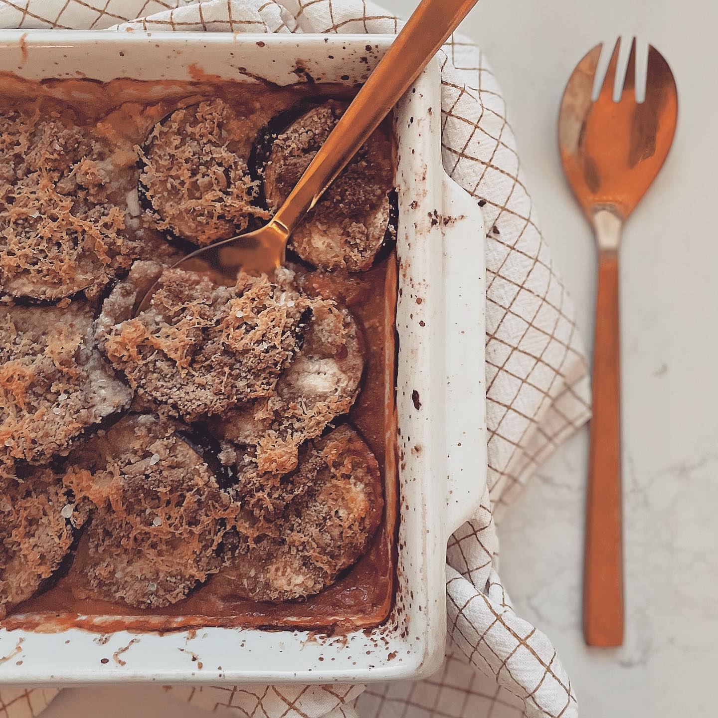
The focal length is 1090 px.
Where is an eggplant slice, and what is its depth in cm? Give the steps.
Location: (204, 338)
Endpoints: (102, 347), (303, 327)
Apparent size = sqrt((303 - 102)^2 + (347 - 327)^2) = 202 px
Real size: about 7.5 cm
Depth = focal length * real size / apparent size = 1090 * 7.5 / 202 = 40.5 cm
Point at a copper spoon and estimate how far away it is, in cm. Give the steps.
Location: (606, 202)
Endpoints: (597, 641), (619, 42)
Apparent size = sqrt((619 - 597)^2 + (641 - 42)^2) = 599 px
Real size: about 25.3 cm
Depth = focal length * real size / apparent size = 1090 * 25.3 / 599 = 46.0 cm
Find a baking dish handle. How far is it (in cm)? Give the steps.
Location: (464, 353)
Endpoints: (450, 178), (464, 520)
Apparent size = sqrt((464 - 450)^2 + (520 - 178)^2) = 342 px
Real size: about 12.5 cm
Depth = focal length * real size / apparent size = 1090 * 12.5 / 342 = 39.8 cm
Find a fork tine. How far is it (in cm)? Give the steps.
Location: (611, 73)
Endpoints: (607, 98), (619, 37)
Apparent size = sqrt((619 - 607)^2 + (98 - 37)^2) = 62 px
Real size: about 2.6 cm
Depth = focal length * real size / apparent size = 1090 * 2.6 / 62 = 45.7 cm
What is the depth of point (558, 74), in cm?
47.9
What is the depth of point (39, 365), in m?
0.404
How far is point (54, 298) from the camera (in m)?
0.410
